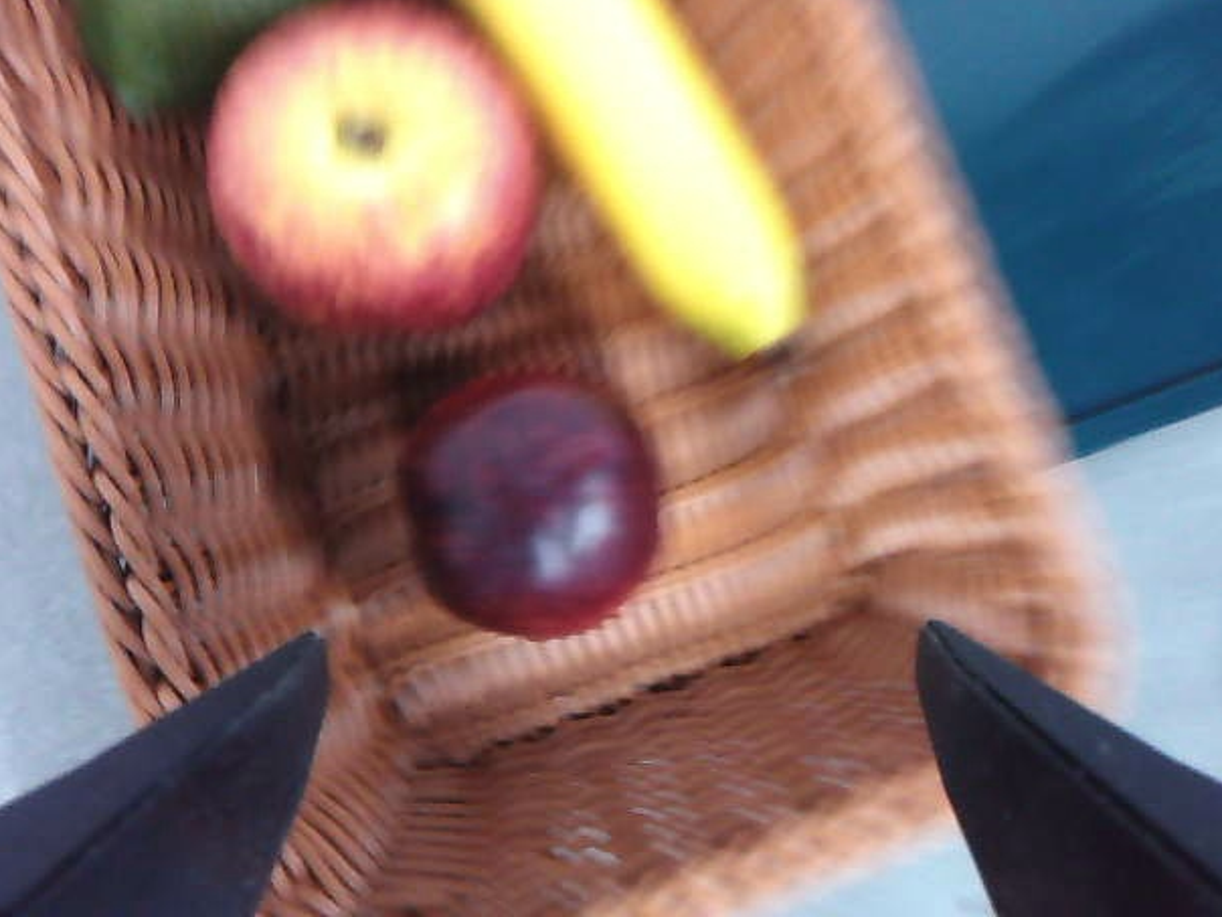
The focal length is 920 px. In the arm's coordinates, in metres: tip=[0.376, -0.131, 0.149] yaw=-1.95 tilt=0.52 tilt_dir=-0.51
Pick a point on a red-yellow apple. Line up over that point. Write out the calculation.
Red-yellow apple: at (373, 160)
Where the gripper would land: (606, 627)
Offset right in the picture: about -0.047 m
Offset up in the picture: about 0.090 m
Picture right, in the arm's axes = (cos(yaw), sin(yaw)) = (cos(-1.95), sin(-1.95)) = (-0.370, -0.929)
Picture up, in the arm's axes = (-sin(yaw), cos(yaw)) = (0.929, -0.370)
Move = offset right * picture right + offset up * picture up = -0.047 * (-0.370, -0.929) + 0.090 * (0.929, -0.370) = (0.101, 0.010) m
New position = tip + move = (0.376, -0.131) + (0.101, 0.010) = (0.477, -0.121) m
Distance to move = sqrt(0.101^2 + 0.010^2) = 0.101 m
Lined up already (within 0.02 m)? 0.101 >= 0.02, so no
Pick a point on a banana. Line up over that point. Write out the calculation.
Banana: at (630, 122)
Where the gripper would land: (606, 627)
Offset right in the picture: about 0.006 m
Offset up in the picture: about 0.113 m
Picture right, in the arm's axes = (cos(yaw), sin(yaw)) = (cos(-1.95), sin(-1.95)) = (-0.370, -0.929)
Picture up, in the arm's axes = (-sin(yaw), cos(yaw)) = (0.929, -0.370)
Move = offset right * picture right + offset up * picture up = 0.006 * (-0.370, -0.929) + 0.113 * (0.929, -0.370) = (0.103, -0.047) m
New position = tip + move = (0.376, -0.131) + (0.103, -0.047) = (0.479, -0.178) m
Distance to move = sqrt(0.103^2 + (-0.047)^2) = 0.113 m
Lined up already (within 0.02 m)? 0.113 >= 0.02, so no
